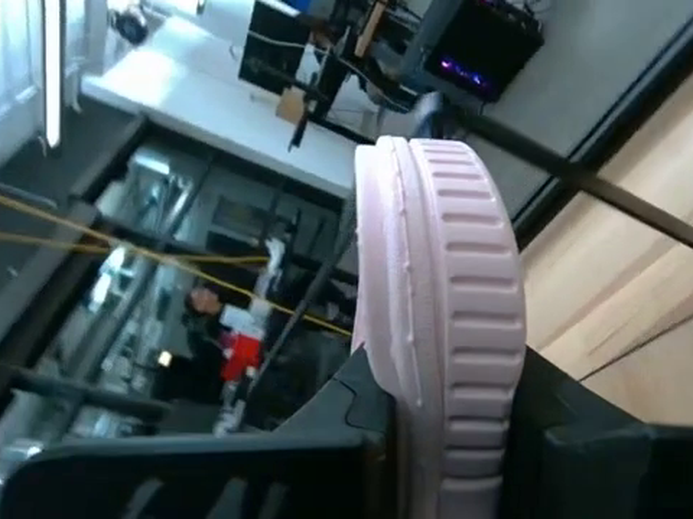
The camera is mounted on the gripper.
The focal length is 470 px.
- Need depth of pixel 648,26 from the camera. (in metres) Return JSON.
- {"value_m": 1.697}
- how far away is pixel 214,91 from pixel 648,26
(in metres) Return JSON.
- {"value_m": 4.728}
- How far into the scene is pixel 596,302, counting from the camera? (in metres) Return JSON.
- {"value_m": 0.283}
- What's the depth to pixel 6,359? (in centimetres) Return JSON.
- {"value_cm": 354.4}
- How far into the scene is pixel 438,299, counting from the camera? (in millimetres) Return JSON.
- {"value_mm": 74}
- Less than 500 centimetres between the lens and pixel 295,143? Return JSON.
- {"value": true}
